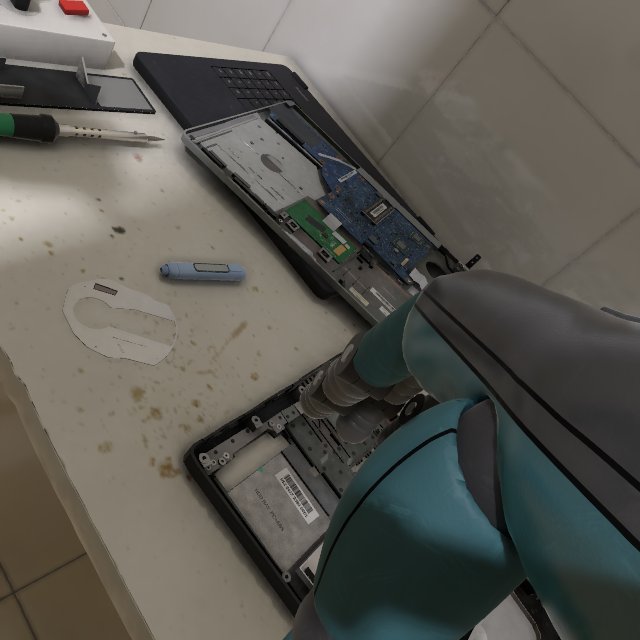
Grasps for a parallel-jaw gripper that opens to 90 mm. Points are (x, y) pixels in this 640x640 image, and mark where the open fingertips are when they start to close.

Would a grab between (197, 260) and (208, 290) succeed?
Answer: Yes

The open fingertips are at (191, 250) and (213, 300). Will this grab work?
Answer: Yes

